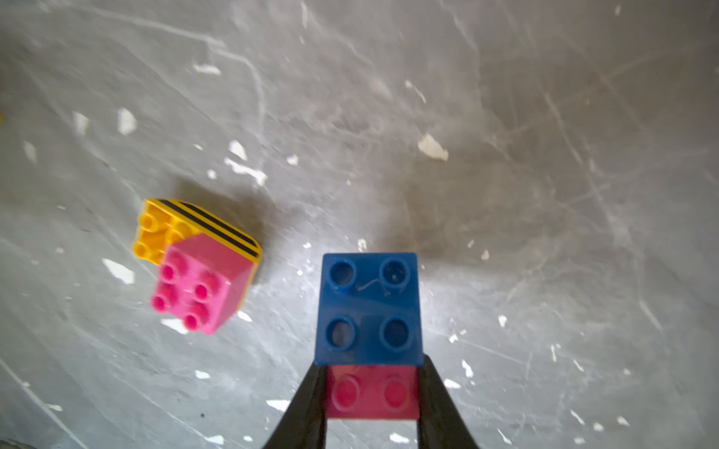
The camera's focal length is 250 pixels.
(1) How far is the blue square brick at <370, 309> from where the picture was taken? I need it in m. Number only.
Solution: 0.084
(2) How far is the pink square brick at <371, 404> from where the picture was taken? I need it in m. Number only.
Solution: 0.083
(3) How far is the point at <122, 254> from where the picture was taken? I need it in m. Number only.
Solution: 0.164
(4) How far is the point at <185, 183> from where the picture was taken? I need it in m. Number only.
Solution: 0.146
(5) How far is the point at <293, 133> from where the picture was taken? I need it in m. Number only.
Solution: 0.131
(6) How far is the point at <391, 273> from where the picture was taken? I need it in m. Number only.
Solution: 0.088
